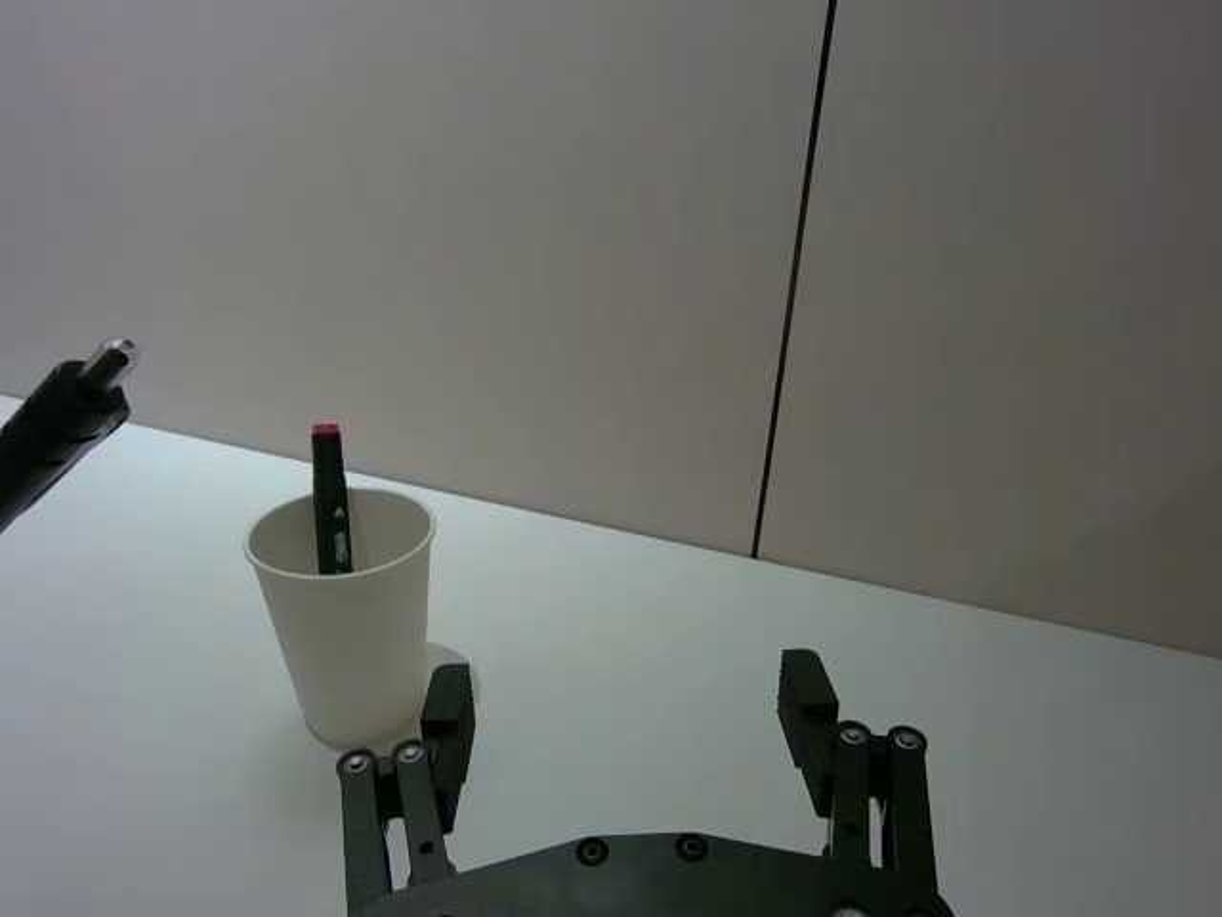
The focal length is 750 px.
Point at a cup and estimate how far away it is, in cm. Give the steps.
Pixel: (348, 621)
Opposite edges: (270, 618), (426, 618)
Size in the image = 426 - 270 = 156 px
Physical size ≈ 7.3 cm
Distance from the camera = focal length · physical size / size in the image = 750 · 7.3 / 156 = 35.1 cm
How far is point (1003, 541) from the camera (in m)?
0.50
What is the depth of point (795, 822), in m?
0.36
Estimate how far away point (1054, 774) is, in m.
0.39
